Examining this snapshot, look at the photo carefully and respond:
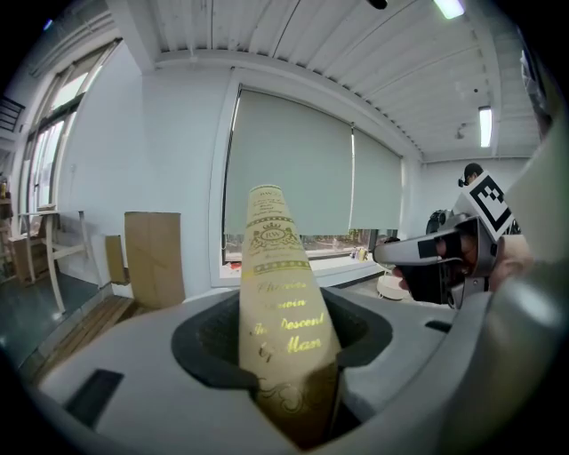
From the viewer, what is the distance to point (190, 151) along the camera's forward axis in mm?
976

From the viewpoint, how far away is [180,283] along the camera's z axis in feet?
3.405

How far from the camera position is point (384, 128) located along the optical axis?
176.5cm

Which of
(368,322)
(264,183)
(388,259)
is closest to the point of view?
(368,322)

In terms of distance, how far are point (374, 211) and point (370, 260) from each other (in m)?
0.878

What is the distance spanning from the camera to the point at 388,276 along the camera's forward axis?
1715 millimetres

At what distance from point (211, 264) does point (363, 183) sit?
7.843 ft

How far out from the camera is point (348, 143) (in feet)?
5.819

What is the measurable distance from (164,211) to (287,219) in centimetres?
135.0

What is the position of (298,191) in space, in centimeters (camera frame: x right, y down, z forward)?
(18.1, -41.6, 157.5)

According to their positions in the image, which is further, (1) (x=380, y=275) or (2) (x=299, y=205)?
(1) (x=380, y=275)

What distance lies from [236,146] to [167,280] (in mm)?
1528

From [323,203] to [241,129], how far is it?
1.344 metres

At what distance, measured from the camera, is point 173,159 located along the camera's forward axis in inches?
36.64

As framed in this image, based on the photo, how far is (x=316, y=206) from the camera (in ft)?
5.540

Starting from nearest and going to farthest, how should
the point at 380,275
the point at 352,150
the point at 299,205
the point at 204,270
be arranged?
the point at 204,270 < the point at 299,205 < the point at 352,150 < the point at 380,275

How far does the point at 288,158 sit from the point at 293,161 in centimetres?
7.3

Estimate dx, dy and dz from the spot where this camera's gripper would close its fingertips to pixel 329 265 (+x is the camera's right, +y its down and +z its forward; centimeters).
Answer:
(61.9, 48.0, 161.9)

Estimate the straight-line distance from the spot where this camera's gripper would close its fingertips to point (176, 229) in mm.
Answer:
1300

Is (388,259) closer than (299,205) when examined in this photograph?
Yes

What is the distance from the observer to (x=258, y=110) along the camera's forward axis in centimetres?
128.9

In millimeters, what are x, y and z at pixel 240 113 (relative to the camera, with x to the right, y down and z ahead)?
(-489, -1296, 1231)

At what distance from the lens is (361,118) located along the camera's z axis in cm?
164.7

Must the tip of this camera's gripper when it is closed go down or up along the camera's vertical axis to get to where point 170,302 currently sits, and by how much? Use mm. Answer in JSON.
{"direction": "down", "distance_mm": 713}

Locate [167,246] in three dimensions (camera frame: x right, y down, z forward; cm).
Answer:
(-103.5, 18.5, 97.8)

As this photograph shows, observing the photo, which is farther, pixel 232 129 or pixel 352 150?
pixel 352 150

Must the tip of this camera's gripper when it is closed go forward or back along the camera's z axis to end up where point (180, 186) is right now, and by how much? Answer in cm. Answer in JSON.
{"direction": "forward", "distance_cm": 87.5}
